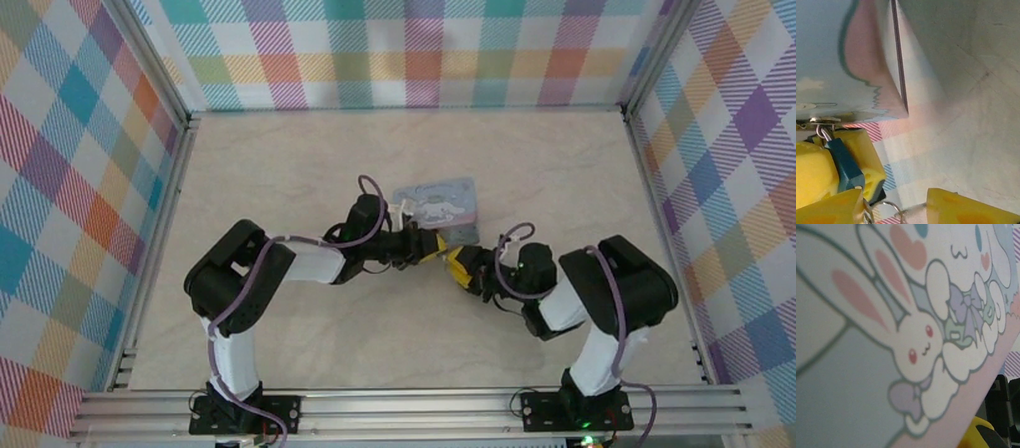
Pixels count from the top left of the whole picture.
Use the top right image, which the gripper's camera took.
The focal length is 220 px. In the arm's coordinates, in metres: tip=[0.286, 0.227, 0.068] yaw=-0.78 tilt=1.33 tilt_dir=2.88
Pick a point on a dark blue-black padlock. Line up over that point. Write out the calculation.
Dark blue-black padlock: at (848, 171)
Where the gripper would land: (1019, 160)
Error right in the picture ~ -0.017 m
Error up in the picture ~ 0.002 m
Picture right, in the arm's axes = (cos(yaw), sin(yaw)) = (cos(-0.78), sin(-0.78)) = (0.711, -0.703)
Picture up, in the arm's axes = (-sin(yaw), cos(yaw)) = (0.703, 0.711)
Move = error right * picture right + error up * picture up = -0.017 * (0.711, -0.703) + 0.002 * (0.703, 0.711) = (-0.011, 0.013) m
Goal = tip + move = (0.286, 0.227) + (-0.011, 0.013) = (0.275, 0.240) m
Distance to move = sqrt((-0.011)**2 + 0.013**2) = 0.017 m
Lined up already (within 0.02 m)? 0.017 < 0.02, so yes
